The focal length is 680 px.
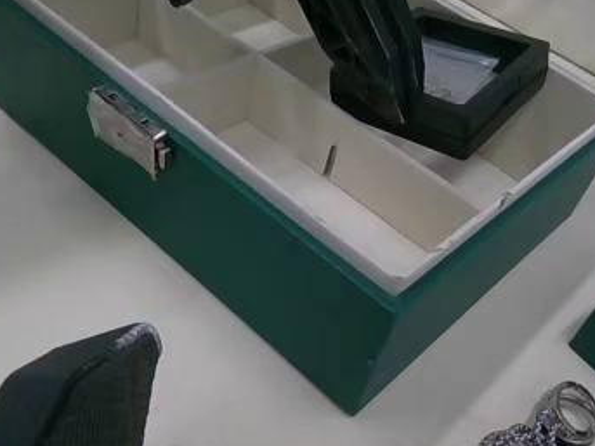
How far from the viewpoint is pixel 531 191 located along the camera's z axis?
0.249m

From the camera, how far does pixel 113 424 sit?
82 mm

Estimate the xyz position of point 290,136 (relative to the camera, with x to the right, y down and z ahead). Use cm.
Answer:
(-0.3, -3.9, 31.9)

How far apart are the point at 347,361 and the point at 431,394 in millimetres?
43

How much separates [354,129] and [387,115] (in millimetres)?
17

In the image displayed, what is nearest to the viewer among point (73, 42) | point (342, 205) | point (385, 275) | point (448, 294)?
point (385, 275)

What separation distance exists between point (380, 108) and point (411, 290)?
0.108 meters

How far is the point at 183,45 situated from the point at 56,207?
0.379 ft

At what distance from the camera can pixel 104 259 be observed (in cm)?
25.7

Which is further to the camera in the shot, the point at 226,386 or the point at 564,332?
the point at 564,332

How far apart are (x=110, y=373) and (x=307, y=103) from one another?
23.7cm

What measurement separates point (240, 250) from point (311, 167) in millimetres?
94

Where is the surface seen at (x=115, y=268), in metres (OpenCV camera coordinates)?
(-0.067, 0.017, 0.255)

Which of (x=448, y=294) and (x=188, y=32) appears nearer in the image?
(x=448, y=294)

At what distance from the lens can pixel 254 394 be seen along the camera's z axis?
225 mm

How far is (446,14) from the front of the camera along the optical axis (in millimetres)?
330

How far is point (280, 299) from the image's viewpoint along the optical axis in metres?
0.228

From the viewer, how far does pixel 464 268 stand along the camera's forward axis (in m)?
0.221

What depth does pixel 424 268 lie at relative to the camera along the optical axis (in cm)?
19.8

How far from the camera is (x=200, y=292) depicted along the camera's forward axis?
255 mm

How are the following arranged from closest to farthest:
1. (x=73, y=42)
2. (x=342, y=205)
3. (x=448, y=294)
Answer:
(x=448, y=294), (x=73, y=42), (x=342, y=205)

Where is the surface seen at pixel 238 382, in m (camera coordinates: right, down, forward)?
(-0.020, 0.054, 0.228)

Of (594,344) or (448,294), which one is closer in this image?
(448,294)
